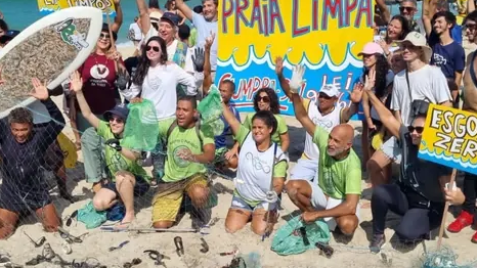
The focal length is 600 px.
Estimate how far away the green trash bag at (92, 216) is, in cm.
596.1
